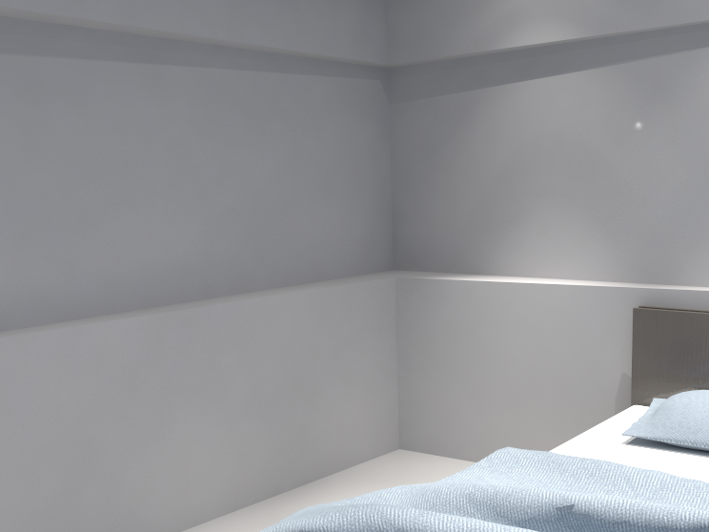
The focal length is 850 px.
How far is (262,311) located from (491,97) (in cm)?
157

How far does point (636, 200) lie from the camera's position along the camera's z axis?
3756 mm

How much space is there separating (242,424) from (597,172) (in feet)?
6.40

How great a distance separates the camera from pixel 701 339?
3406 mm

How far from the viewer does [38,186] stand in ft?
10.0

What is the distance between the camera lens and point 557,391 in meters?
3.90

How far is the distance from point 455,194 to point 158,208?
5.28 feet

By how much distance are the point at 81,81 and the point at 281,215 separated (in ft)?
3.84

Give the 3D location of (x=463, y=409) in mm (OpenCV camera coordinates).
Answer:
(538, 707, 4177)

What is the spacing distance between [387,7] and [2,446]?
9.31 ft

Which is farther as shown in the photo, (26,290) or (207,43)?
(207,43)

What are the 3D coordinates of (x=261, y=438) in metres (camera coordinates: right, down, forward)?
(-0.41, 0.76, 3.72)

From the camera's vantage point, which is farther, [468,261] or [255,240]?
[468,261]

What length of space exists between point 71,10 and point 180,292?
120cm

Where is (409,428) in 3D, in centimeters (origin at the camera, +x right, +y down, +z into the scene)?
(28, 84, 436)

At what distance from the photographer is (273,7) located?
3759 mm

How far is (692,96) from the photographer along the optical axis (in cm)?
356

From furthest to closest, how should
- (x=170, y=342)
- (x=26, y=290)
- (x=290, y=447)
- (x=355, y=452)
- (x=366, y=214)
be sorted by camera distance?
(x=366, y=214), (x=355, y=452), (x=290, y=447), (x=170, y=342), (x=26, y=290)

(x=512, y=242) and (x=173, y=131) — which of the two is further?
(x=512, y=242)

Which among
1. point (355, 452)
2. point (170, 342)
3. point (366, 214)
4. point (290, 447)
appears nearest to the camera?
point (170, 342)

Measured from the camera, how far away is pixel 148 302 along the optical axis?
11.3 ft

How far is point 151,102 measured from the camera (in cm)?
341

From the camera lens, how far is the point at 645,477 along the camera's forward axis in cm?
250
